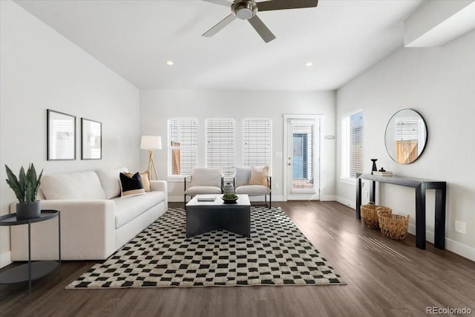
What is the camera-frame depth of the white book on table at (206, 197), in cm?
341.8
